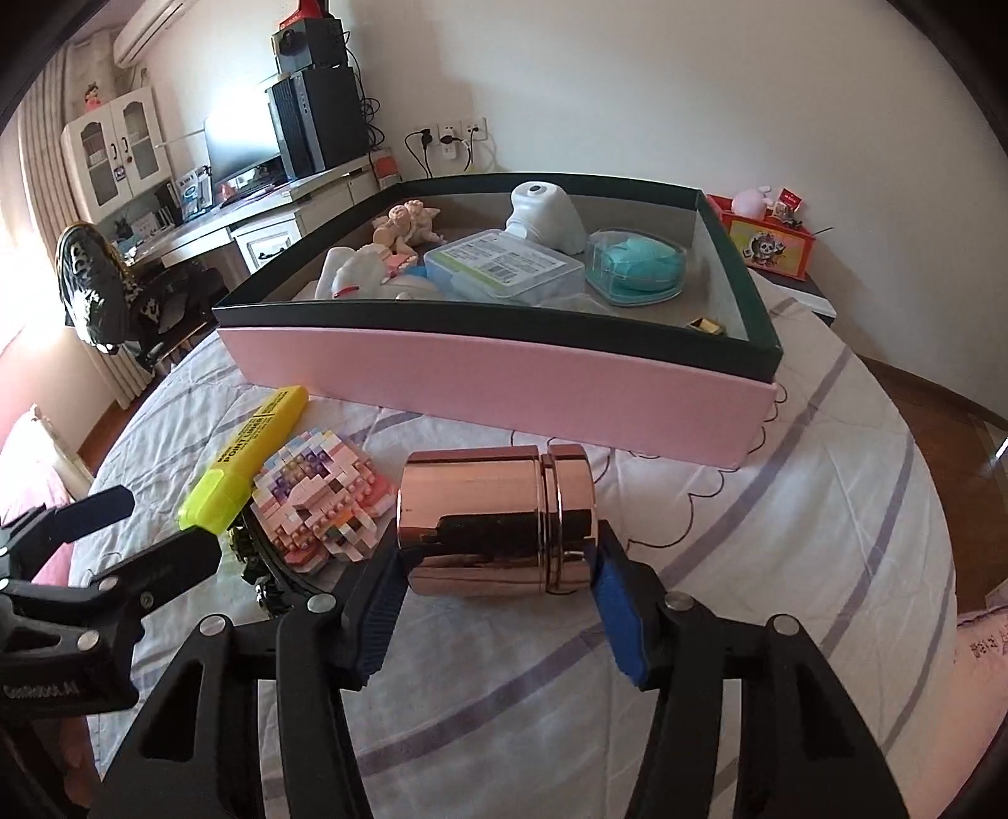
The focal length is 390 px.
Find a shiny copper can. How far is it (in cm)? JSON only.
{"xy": [488, 521], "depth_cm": 9.8}
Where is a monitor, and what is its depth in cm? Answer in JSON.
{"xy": [239, 146], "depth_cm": 98.2}
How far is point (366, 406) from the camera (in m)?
0.187
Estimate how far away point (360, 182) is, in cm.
101.9
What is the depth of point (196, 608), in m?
0.115
